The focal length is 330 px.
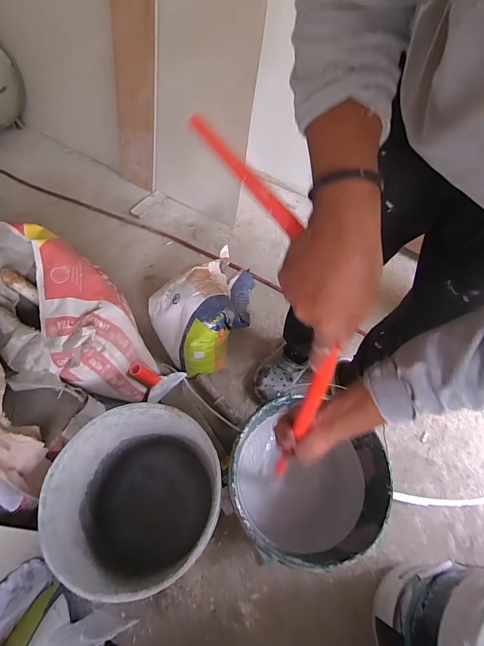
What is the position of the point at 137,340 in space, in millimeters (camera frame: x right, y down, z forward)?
(-268, 45, 851)

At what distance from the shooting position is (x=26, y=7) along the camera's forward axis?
1299mm

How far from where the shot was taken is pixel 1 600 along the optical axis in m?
0.63

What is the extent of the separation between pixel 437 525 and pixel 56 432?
0.98 m

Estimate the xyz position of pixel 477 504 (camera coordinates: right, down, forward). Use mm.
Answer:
(630, 485, 886)

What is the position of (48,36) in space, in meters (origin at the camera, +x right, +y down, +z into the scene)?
(-0.801, -1.184, 1.369)

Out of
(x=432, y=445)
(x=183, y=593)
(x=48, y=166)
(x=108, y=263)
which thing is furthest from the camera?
(x=48, y=166)

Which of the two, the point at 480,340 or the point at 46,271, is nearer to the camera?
the point at 480,340

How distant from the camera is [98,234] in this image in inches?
51.97

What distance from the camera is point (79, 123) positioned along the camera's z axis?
1.56m

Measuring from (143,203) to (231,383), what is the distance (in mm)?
866

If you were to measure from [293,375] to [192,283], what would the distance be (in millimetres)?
396

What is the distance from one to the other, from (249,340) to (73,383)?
22.09 inches

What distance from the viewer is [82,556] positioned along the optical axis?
23.38 inches

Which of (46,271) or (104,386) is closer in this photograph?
(46,271)

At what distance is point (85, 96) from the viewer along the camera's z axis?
4.955ft

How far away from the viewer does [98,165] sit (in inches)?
62.40

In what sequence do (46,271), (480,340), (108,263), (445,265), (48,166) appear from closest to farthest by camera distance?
(480,340) < (445,265) < (46,271) < (108,263) < (48,166)

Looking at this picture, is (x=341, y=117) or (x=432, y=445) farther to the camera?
(x=432, y=445)

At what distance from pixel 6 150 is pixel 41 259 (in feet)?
4.25

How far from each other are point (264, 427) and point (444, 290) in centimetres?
47.9

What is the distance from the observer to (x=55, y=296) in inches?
26.20

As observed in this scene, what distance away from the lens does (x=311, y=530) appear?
2.456 ft
